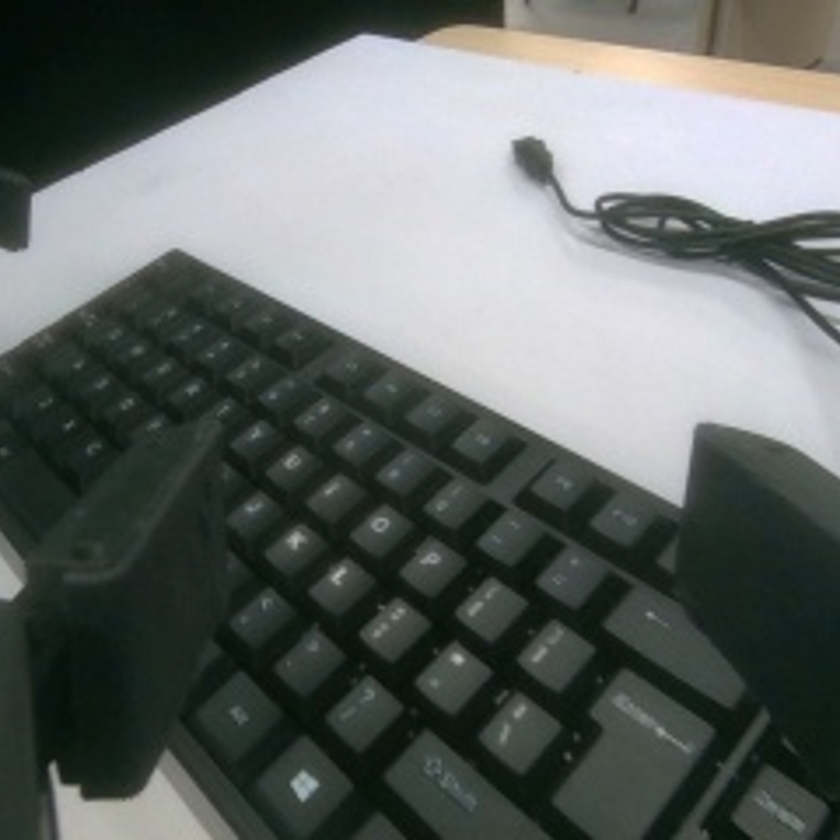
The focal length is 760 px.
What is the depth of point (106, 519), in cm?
7.4
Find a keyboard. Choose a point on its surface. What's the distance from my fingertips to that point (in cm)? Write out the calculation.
Where the fingertips would meet: pixel (444, 464), depth: about 11.2 cm
Keyboard: pixel (463, 684), depth: about 17.0 cm
Forward = object depth - fingertip depth = 17.0 - 11.2 = 5.8 cm
Right of the fingertips: about 0.9 cm
Down from the fingertips: about 5.3 cm
Total distance = sqrt(forward^2 + right^2 + down^2) = sqrt(5.8^2 + 0.9^2 + 5.3^2) = 7.9 cm
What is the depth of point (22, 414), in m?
0.271
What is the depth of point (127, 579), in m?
0.066
